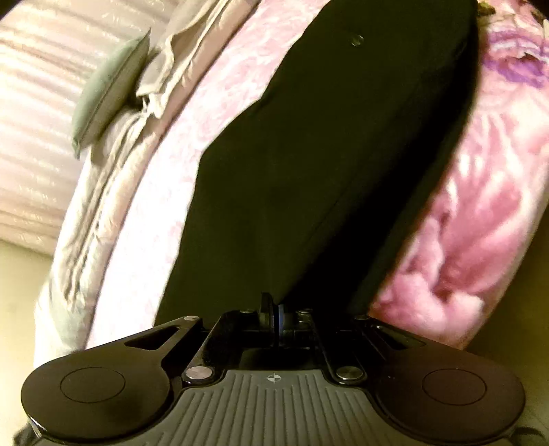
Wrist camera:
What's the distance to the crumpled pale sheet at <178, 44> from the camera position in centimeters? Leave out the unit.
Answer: 51.6
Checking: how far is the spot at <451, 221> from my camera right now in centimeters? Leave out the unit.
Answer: 15.1
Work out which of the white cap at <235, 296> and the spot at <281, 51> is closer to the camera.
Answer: can't see any white cap
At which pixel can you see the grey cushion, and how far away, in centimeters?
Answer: <109, 85>, 52.1 cm
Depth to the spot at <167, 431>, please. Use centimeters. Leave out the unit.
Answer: 3.7
